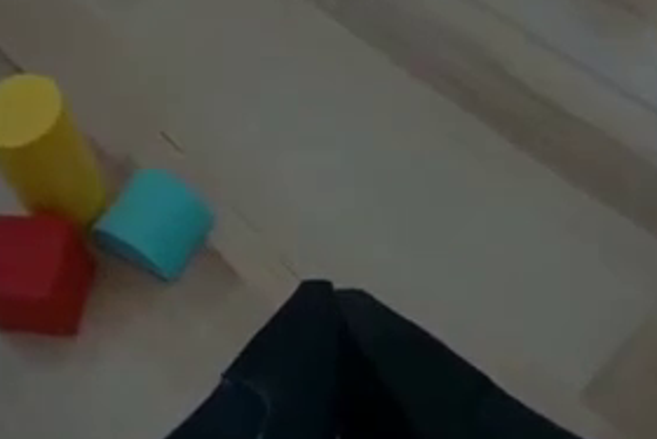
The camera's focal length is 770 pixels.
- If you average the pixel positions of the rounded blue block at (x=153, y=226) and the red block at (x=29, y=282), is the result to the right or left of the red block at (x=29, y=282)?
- Right.
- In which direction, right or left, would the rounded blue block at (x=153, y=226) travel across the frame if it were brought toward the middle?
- Right.
